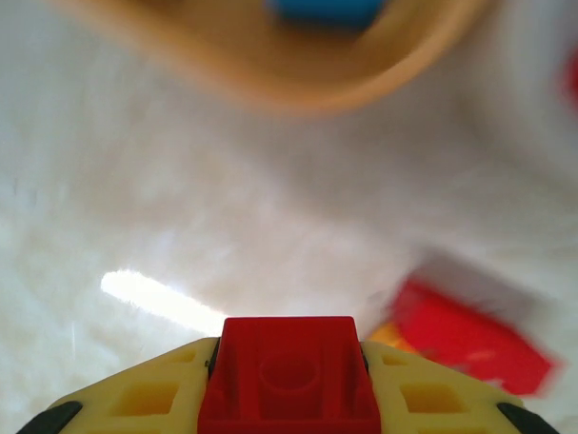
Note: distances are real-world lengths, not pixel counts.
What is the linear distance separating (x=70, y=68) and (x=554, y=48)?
217 millimetres

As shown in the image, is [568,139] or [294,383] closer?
[294,383]

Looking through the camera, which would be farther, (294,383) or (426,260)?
(426,260)

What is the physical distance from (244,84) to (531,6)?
126mm

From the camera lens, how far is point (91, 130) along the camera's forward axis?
0.589 ft

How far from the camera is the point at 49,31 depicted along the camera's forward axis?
17.4 cm

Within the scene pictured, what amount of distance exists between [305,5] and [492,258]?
13.9 cm

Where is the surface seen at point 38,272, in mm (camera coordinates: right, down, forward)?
(-130, 29, 192)

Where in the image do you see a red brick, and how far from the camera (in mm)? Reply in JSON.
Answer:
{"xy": [289, 382], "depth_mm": 72}

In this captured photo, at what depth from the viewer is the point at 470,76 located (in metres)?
0.166

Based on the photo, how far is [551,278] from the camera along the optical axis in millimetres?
177

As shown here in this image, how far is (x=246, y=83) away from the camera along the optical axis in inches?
6.74

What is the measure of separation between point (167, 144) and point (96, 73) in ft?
0.152

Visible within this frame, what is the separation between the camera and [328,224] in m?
0.180

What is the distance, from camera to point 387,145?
0.173 m

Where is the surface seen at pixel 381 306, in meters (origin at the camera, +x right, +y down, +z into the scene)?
(0.045, 0.044, 0.184)

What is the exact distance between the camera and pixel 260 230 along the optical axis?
0.182 metres
